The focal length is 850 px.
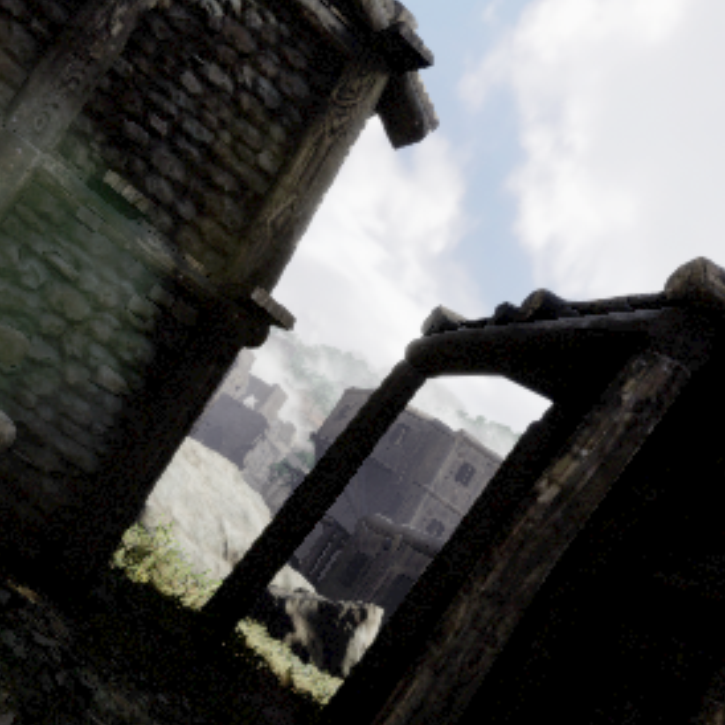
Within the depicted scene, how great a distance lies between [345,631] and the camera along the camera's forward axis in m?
15.6

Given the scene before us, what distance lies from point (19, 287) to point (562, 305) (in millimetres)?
5496

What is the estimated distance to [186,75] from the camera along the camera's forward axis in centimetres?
730

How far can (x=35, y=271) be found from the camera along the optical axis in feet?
21.9

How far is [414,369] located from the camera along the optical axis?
11404 millimetres

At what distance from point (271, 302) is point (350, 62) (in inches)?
107

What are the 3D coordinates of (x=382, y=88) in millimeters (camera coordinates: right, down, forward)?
(164, -2751, 8399)

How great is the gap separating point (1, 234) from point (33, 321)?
2.56ft

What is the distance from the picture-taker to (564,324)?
340 inches

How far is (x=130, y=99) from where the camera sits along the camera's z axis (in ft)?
23.0

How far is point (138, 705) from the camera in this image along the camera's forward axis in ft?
20.5

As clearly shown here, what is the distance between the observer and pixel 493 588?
6.73 m

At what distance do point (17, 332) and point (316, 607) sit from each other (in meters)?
10.1

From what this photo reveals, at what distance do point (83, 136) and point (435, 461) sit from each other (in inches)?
1264

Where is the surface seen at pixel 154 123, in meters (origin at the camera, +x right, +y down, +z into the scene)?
(-1.82, -2.12, 7.07)

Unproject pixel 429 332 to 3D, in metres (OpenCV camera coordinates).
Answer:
(0.78, -0.47, 11.60)

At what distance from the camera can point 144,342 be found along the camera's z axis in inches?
288
